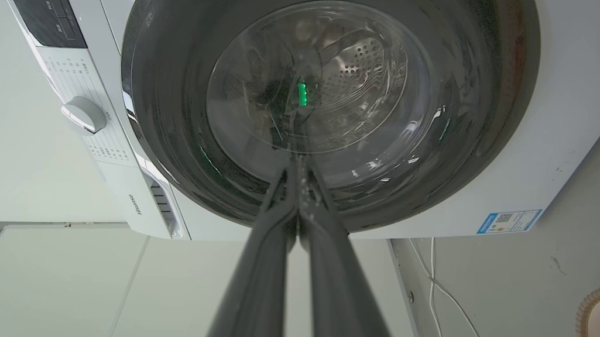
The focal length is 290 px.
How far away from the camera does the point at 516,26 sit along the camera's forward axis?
28.9cm

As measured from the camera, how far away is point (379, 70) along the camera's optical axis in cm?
38.5

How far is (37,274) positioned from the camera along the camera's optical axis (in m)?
1.068

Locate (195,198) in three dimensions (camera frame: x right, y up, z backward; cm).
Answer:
(-16.4, -4.7, -44.9)

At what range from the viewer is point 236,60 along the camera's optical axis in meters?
0.344

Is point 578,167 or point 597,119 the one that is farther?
point 578,167

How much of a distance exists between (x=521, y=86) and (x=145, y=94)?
0.431m

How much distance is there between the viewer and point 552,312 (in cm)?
60.2

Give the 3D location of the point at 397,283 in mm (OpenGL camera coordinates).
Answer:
(432, -510, -1318)

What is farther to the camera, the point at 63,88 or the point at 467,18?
the point at 63,88

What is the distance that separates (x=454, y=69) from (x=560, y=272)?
53.6 cm

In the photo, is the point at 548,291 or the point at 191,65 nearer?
the point at 191,65

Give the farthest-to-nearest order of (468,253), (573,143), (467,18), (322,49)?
1. (468,253)
2. (573,143)
3. (322,49)
4. (467,18)

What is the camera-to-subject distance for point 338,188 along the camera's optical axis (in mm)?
492

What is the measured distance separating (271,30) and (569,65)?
0.393 m

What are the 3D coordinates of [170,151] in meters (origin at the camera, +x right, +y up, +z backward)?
(-0.175, 0.023, -0.382)

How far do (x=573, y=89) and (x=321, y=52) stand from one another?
1.183 ft

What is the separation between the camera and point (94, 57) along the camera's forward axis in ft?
1.123

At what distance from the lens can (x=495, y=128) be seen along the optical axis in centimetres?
37.0

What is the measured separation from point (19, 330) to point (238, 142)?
1.174m

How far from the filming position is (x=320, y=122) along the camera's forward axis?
0.450m

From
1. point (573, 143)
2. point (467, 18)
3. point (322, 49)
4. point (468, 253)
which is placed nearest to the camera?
point (467, 18)

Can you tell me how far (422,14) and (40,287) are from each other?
145.7cm
